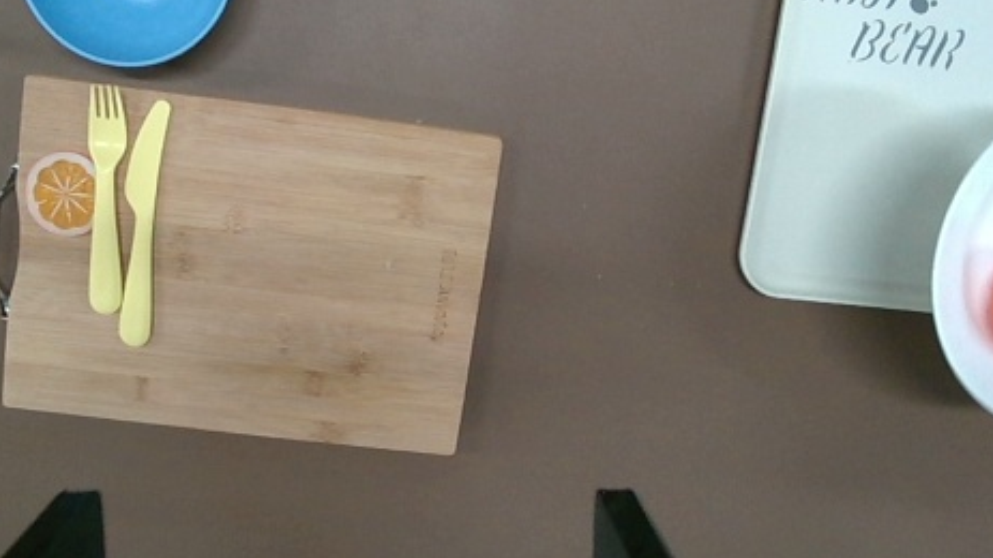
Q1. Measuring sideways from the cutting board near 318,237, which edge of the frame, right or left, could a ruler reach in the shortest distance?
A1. Left.

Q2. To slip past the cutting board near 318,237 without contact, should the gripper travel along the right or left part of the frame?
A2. Right.

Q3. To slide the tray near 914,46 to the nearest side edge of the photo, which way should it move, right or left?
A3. Right.

